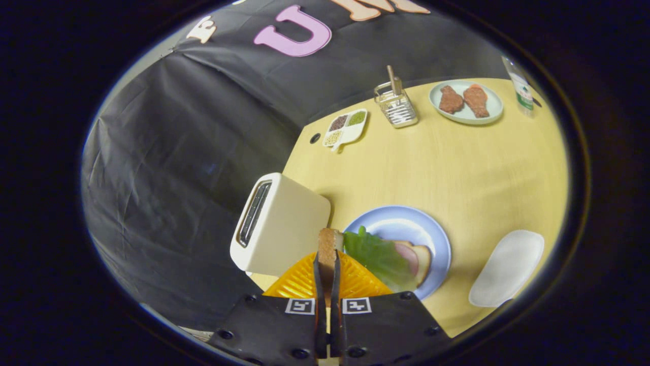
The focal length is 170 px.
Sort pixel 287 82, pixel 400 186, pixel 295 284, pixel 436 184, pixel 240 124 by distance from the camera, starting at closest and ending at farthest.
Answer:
pixel 295 284, pixel 436 184, pixel 400 186, pixel 287 82, pixel 240 124

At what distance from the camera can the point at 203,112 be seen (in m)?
0.557

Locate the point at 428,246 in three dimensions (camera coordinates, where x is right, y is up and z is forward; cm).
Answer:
(14.6, -9.6, 20.1)

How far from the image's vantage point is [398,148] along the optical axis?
34.2cm

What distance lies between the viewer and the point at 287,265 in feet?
0.918

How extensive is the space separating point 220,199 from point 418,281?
30.66 inches

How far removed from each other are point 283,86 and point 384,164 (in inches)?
26.17

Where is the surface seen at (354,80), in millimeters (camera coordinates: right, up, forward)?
(106, 519, 542)

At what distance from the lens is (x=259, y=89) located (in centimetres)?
65.1

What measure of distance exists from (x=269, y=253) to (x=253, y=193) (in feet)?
0.499

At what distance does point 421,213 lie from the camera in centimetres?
22.5

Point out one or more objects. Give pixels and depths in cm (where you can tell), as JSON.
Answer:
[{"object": "cream toaster", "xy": [279, 223], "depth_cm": 27.4}, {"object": "wooden stick", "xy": [392, 78]}, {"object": "leafy greens", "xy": [378, 254]}, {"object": "bottle", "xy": [520, 89]}, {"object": "blue plate", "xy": [406, 223], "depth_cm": 24.3}, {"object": "yellow table", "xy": [457, 168], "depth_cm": 22.9}]

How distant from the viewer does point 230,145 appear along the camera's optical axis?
2.223ft

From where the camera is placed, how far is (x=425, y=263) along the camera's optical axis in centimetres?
18.2

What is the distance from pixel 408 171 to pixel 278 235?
27.8 cm

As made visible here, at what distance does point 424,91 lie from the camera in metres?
0.363

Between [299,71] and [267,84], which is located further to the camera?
[267,84]

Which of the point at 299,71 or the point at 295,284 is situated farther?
the point at 299,71
